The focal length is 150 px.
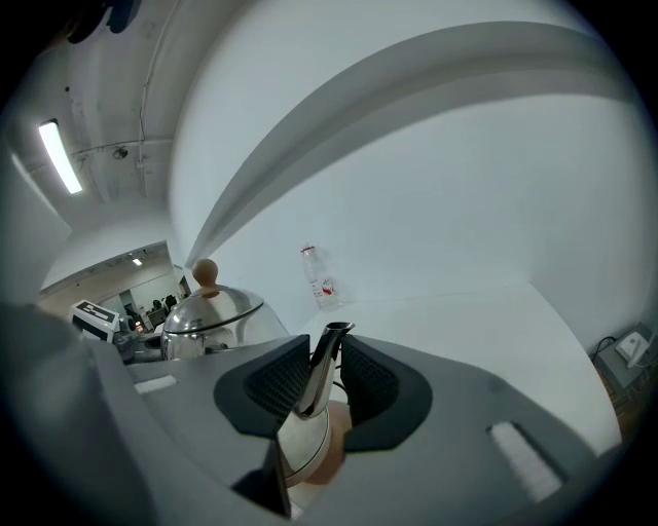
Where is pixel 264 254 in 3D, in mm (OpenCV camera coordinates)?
(-370, -38, 847)

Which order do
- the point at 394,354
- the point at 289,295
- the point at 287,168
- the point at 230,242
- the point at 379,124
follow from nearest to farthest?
the point at 394,354 → the point at 379,124 → the point at 287,168 → the point at 289,295 → the point at 230,242

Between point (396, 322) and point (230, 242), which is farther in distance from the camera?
point (230, 242)

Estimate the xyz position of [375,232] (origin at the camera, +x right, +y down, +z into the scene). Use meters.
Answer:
(0.147, -0.090, 0.478)

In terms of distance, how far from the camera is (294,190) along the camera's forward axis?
1.933 feet

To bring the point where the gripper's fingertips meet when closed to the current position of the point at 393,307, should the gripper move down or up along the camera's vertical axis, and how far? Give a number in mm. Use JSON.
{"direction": "down", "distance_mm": 104}

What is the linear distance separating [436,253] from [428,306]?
163 millimetres

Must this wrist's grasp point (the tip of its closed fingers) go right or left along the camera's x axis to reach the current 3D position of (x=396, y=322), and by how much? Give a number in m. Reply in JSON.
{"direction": "right", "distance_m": 0.203}

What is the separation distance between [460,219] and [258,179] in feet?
2.728

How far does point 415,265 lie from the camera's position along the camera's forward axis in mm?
442

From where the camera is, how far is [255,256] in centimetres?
90.9

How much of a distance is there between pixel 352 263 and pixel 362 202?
8.58 inches

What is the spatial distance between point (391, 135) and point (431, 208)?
9.19 inches

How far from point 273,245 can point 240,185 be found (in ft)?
1.196

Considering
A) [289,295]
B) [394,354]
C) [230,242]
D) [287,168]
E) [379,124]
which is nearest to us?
[394,354]

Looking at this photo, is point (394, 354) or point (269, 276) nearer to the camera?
point (394, 354)

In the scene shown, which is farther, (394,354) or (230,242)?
(230,242)

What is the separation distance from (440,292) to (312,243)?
1.647 feet

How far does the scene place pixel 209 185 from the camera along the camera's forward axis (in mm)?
684

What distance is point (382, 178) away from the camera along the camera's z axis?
407mm

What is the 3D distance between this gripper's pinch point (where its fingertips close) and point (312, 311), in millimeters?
723

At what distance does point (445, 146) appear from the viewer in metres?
0.286

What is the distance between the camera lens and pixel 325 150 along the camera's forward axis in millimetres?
463

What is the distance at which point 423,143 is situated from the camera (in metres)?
0.313

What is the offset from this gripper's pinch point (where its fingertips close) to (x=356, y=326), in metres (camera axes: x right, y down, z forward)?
(0.093, 0.157, 0.366)

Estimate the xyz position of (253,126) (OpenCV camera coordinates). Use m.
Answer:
(-0.253, -0.446, 0.389)

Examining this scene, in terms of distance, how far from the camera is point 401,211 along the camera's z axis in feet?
1.358
